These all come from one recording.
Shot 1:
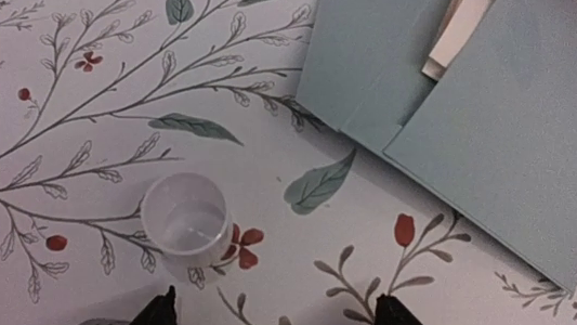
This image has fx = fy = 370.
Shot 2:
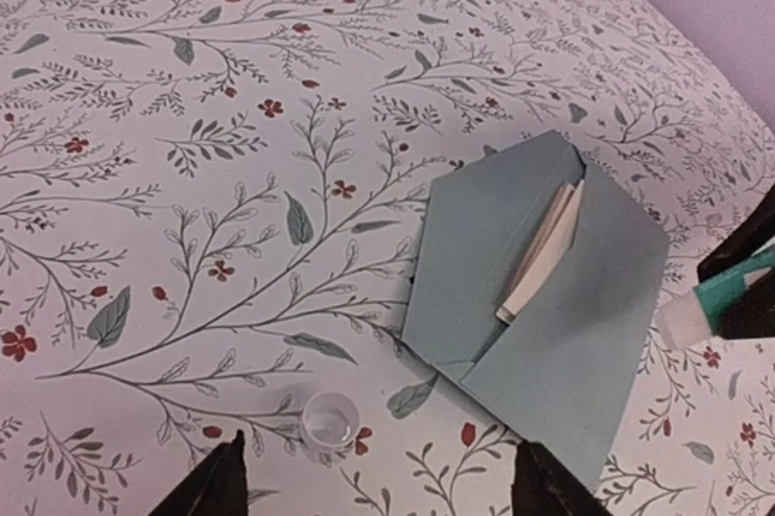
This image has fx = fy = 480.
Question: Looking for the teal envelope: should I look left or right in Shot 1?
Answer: Right

